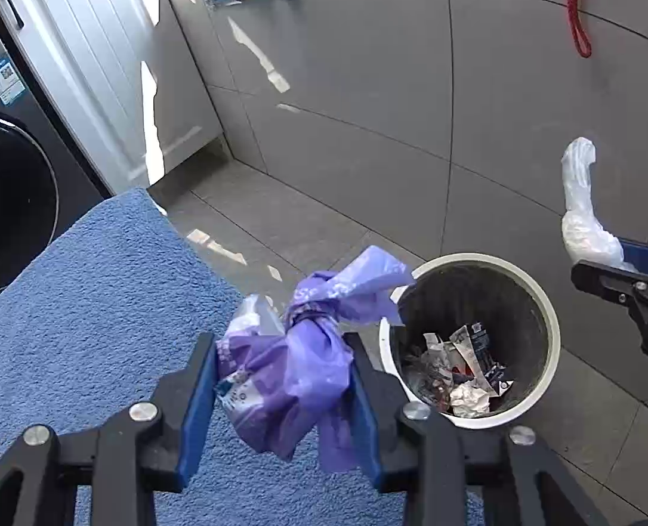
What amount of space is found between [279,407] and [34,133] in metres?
0.910

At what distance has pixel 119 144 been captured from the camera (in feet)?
2.786

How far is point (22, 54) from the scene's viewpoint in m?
0.517

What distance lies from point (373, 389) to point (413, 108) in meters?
0.546

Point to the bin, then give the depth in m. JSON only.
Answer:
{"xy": [546, 315], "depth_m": 0.427}

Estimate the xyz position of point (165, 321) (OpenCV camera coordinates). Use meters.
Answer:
(-0.124, 0.047, 0.269)

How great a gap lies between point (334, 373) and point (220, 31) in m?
0.871

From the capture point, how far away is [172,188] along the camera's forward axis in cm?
115.0

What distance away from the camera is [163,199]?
112.4 centimetres

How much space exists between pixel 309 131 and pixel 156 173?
0.509 metres

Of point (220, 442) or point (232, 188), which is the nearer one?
point (220, 442)

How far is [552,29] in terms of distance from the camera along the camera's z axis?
0.948 feet

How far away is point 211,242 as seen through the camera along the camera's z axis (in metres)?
0.973

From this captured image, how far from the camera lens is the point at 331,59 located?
0.576 meters

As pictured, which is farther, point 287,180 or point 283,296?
point 287,180

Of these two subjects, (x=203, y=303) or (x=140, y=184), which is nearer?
(x=203, y=303)

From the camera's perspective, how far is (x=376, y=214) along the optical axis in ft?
2.767

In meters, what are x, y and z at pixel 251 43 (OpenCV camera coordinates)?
(-0.145, -0.473, 0.680)
